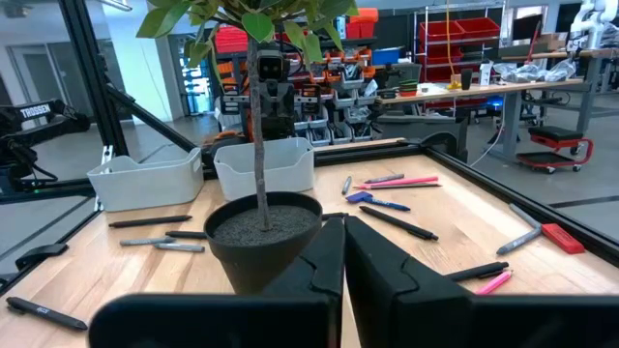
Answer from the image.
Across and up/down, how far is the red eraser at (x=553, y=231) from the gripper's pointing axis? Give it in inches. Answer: Right 11.8 in; down 5.9 in
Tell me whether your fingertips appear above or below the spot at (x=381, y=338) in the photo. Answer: Above
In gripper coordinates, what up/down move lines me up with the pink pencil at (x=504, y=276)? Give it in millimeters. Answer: Down 165 mm
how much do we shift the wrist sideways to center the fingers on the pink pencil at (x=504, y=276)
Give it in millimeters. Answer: Right 198 mm
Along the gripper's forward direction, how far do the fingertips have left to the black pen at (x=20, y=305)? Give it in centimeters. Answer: Roughly 18.5 cm
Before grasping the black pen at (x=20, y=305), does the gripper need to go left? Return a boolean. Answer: True
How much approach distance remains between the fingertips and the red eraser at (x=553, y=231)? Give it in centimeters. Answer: Roughly 25.0 cm
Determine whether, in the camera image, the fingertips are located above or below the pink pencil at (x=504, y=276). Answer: Above
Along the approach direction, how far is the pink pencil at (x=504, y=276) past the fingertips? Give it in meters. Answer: Roughly 0.180 m
